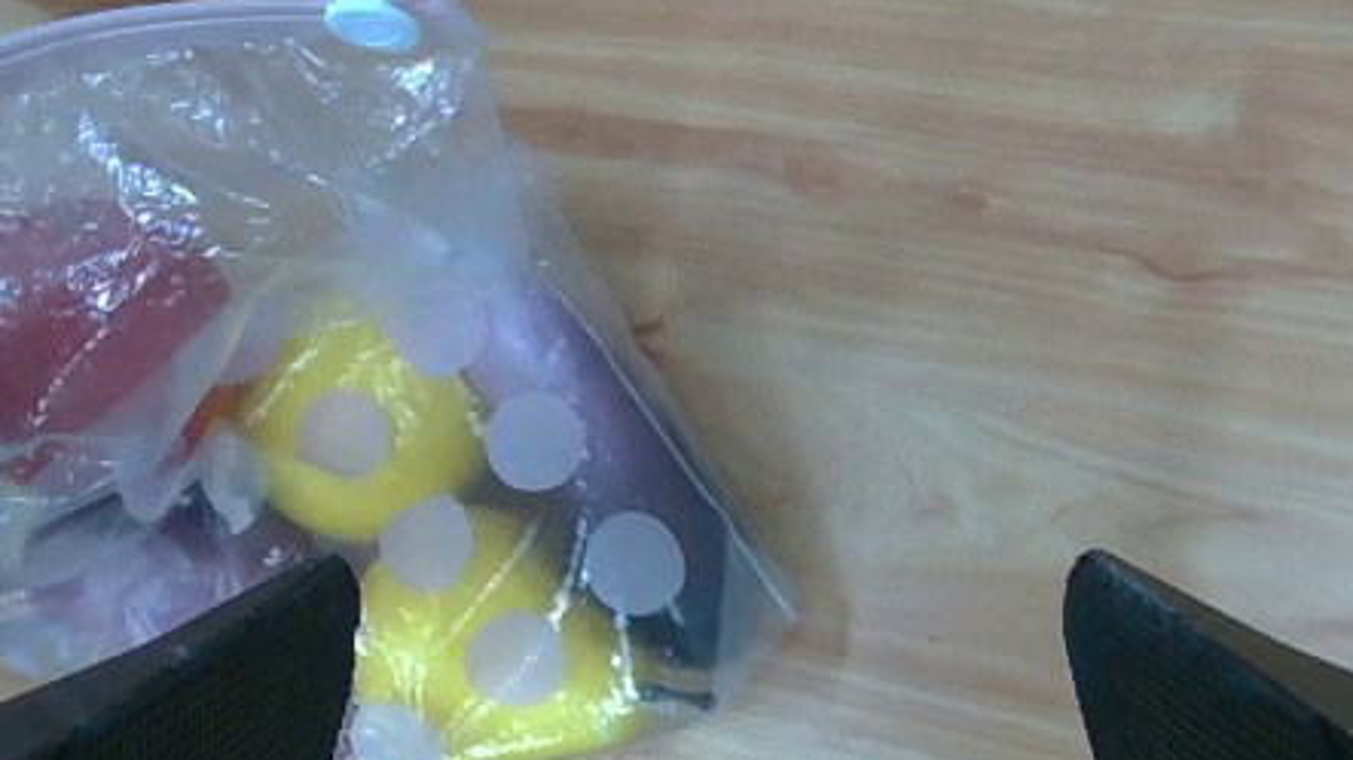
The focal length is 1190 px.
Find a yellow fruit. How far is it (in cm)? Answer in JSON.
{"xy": [355, 437], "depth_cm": 31.2}
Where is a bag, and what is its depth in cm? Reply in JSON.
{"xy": [166, 300], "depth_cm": 28.3}
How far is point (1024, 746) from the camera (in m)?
0.325
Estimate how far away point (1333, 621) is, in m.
0.304
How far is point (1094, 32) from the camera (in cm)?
34.0
